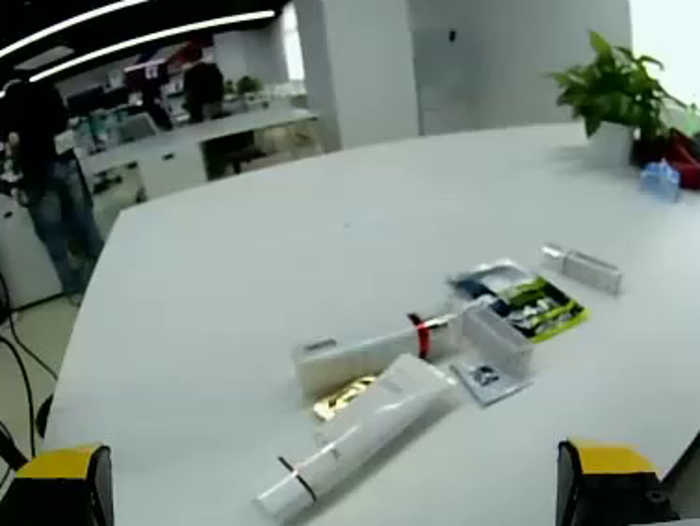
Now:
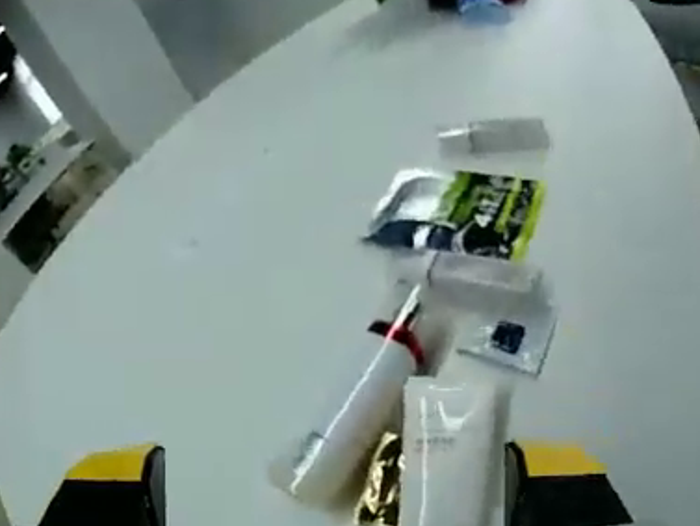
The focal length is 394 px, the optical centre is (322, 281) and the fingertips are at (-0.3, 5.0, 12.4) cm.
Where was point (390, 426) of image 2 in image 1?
[377, 373]
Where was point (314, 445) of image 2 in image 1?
[327, 348]
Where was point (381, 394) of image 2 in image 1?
[384, 352]
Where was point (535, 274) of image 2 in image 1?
[528, 346]
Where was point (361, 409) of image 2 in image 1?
[367, 351]
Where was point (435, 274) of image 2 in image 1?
[469, 314]
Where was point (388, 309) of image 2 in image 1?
[426, 313]
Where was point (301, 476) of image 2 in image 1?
[307, 361]
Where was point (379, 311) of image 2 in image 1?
[421, 311]
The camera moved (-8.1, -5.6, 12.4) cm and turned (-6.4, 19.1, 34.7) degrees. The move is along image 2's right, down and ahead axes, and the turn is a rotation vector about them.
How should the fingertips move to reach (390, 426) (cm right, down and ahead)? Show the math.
In image 1: (377, 373)
Lens distortion: small
Corrected for the turn = (377, 373) rotated by (6.4, -19.1, -34.7) degrees = (281, 321)
Shift in x = 281 − 390 = -109 px
Pixels from centre = 281 − 322 = -41 px
Depth = (focal length × move right − pixels from centre × move ahead) / shift = (394 × (-8.1) − (-41) × 12.4) / (-109) = (-3191.4 − (-508.4)) / (-109) = -2683 / (-109) = 24.6 cm
Right of the camera ≈ 4.5 cm
Down from the camera ≈ 9.6 cm
From the fingertips = (right, down, depth) − fingertips = (4.5, 9.6, 24.6) − (-0.3, 5.0, 12.4) = (4.8, 4.6, 12.2) cm
Between the fingers? no
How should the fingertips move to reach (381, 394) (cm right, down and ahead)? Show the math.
In image 1: (384, 352)
Lens distortion: small
Corrected for the turn = (384, 352) rotated by (6.4, -19.1, -34.7) degrees = (275, 301)
Shift in x = 275 − 381 = -106 px
Pixels from centre = 275 − 322 = -47 px
Depth = (focal length × move right − pixels from centre × move ahead) / shift = (394 × (-8.1) − (-47) × 12.4) / (-106) = (-3191.4 − (-582.8)) / (-106) = -2608.6 / (-106) = 24.6 cm
Right of the camera ≈ 3.8 cm
Down from the camera ≈ 7.3 cm
From the fingertips = (right, down, depth) − fingertips = (3.8, 7.3, 24.6) − (-0.3, 5.0, 12.4) = (4.1, 2.3, 12.2) cm
Between the fingers? no
